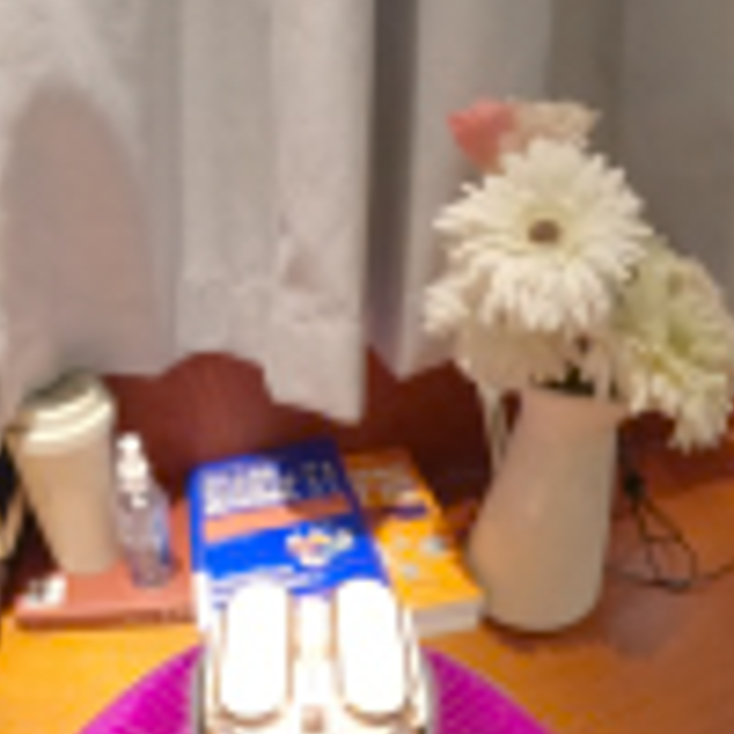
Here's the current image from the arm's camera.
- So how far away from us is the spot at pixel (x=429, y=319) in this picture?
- about 401 mm
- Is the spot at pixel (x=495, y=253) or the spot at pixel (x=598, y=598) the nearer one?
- the spot at pixel (x=495, y=253)
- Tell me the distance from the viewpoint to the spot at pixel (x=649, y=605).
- about 519 mm
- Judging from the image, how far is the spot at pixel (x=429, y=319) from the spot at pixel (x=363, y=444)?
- about 278 mm
